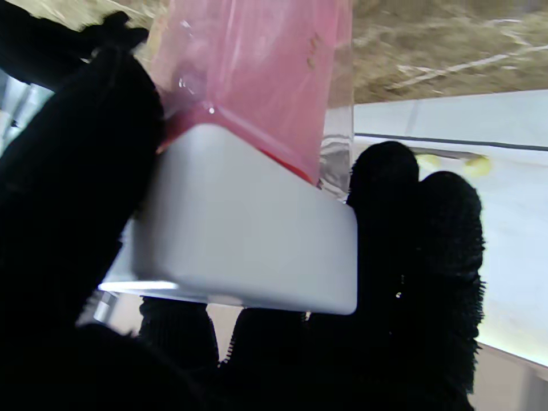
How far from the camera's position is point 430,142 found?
24.46 inches

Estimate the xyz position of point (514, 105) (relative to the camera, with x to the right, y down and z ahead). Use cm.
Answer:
(41.1, -17.1, 57.3)

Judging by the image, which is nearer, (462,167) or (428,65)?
(428,65)

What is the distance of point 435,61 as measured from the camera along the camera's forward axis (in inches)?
17.74

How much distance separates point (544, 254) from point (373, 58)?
0.372 m

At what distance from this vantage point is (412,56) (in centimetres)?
45.1

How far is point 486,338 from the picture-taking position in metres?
0.459

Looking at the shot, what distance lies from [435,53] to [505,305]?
0.363 metres

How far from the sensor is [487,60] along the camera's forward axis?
0.425 metres

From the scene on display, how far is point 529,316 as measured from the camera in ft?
1.476

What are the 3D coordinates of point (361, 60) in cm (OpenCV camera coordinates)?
(12.9, -21.7, 48.5)

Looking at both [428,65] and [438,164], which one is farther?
[438,164]

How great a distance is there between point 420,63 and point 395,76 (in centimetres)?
4.6

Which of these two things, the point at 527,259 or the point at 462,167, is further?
the point at 462,167

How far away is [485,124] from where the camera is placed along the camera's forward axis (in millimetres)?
585

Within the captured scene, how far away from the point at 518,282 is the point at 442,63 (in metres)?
0.328

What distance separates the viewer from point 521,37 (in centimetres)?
38.1
